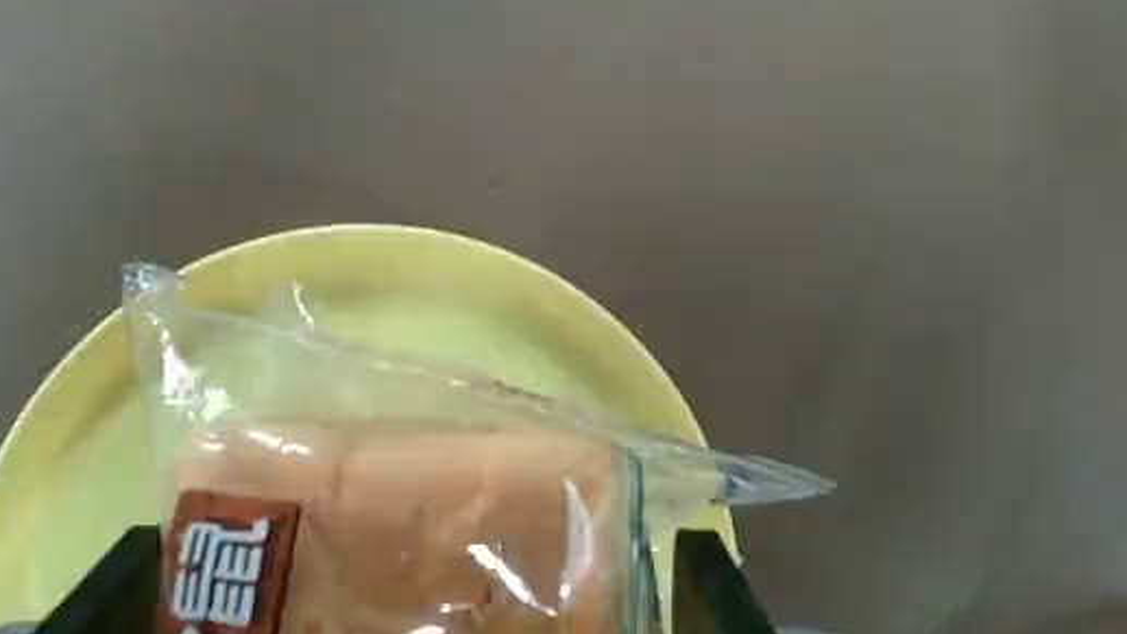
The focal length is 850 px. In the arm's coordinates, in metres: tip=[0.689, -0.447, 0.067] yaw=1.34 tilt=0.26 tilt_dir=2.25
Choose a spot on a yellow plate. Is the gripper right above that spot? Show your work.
Yellow plate: at (430, 293)
Going straight down, the gripper lands at: (429, 541)
Gap right in the image ≈ 0.005 m
Gap up in the image ≈ 0.048 m
Image right, in the arm's axes = (cos(yaw), sin(yaw)) = (cos(1.34), sin(1.34)) = (0.229, 0.973)
Image up, in the arm's axes = (-sin(yaw), cos(yaw)) = (-0.973, 0.229)
Move = gap right × image right + gap up × image up = 0.005 × (0.229, 0.973) + 0.048 × (-0.973, 0.229) = (-0.046, 0.016) m
New position = tip + move = (0.689, -0.447) + (-0.046, 0.016) = (0.643, -0.431) m
Distance to move = √((-0.046)² + 0.016²) = 0.049 m
Lined up (within 0.02 m)? 0.049 ≥ 0.02, so no
